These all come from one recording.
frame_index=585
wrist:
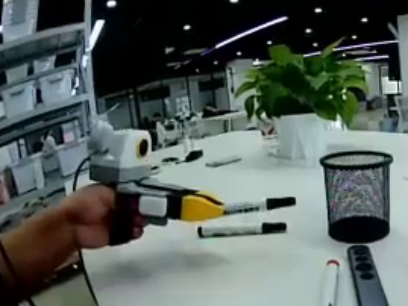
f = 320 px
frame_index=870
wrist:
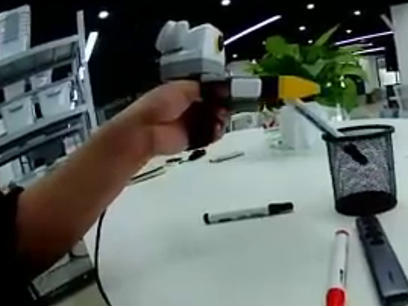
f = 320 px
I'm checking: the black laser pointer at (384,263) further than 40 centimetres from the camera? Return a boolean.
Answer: false
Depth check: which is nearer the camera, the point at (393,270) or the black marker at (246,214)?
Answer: I'd say the point at (393,270).
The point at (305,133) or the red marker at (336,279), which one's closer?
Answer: Looks like the red marker at (336,279).
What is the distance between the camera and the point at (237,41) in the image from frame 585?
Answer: Maybe 625.1 centimetres.
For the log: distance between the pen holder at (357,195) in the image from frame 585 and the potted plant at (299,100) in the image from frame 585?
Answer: Around 50.7 centimetres, point to point.
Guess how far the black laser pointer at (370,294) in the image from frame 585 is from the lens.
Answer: 21.6 centimetres, roughly.
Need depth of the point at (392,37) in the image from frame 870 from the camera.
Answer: That's 492.9 centimetres.
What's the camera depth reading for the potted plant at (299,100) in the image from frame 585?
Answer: About 79.4 centimetres.
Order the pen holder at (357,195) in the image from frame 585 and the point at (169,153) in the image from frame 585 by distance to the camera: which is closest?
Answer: The pen holder at (357,195) in the image from frame 585 sits closer.
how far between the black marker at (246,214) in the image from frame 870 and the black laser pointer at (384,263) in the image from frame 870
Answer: Looks like 24.3 centimetres.
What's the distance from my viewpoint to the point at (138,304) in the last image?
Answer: Looks like 29.0 centimetres.
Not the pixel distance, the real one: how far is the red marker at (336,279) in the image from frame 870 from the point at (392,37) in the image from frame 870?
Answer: They're about 614.4 centimetres apart.
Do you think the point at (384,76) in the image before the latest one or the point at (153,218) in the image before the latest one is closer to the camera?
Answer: The point at (153,218) in the image before the latest one is nearer the lens.
